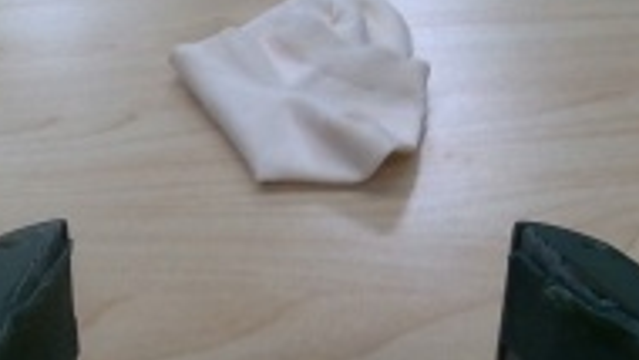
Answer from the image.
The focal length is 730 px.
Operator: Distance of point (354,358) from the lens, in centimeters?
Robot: Somewhere near 18.8 cm.
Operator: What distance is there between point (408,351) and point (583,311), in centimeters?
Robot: roughly 11.1 cm
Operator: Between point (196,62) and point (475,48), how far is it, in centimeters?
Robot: approx 11.0 cm
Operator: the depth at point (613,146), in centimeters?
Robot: Depth: 25.0 cm.
